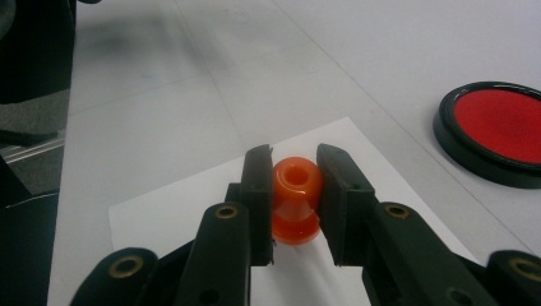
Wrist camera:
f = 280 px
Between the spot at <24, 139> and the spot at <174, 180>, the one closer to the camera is the spot at <174, 180>.
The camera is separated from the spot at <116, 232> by 13.8 cm.
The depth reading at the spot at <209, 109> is 19.2 cm.
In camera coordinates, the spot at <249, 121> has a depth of 18.1 cm.
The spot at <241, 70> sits 21.7 cm from the camera.
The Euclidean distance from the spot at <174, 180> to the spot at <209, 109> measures 5.9 cm.
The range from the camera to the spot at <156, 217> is 14.2 cm.
